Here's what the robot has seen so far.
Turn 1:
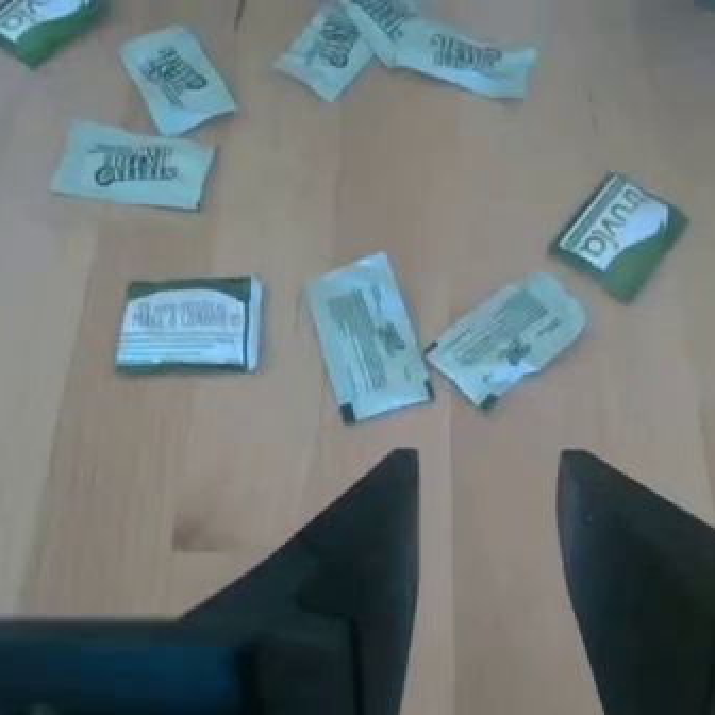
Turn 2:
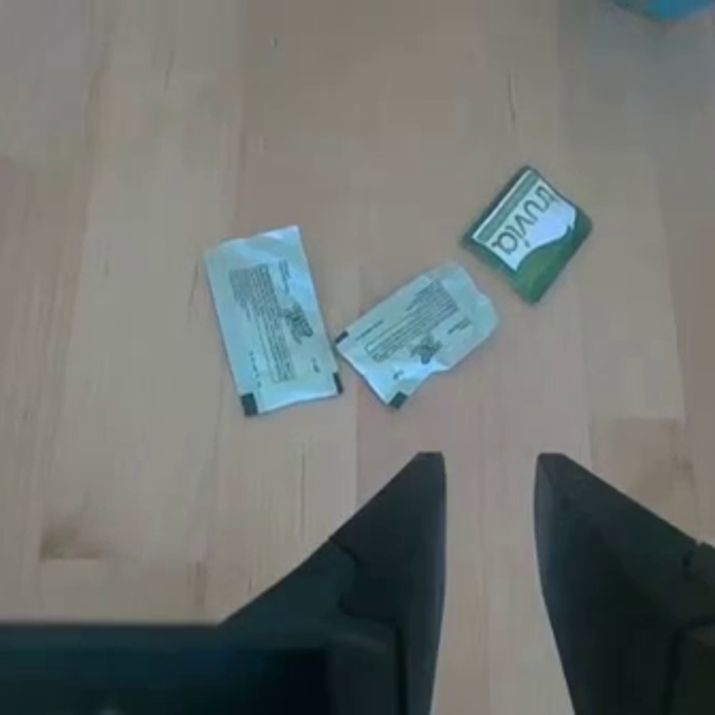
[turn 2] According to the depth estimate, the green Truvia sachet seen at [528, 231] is 28 cm from the camera.
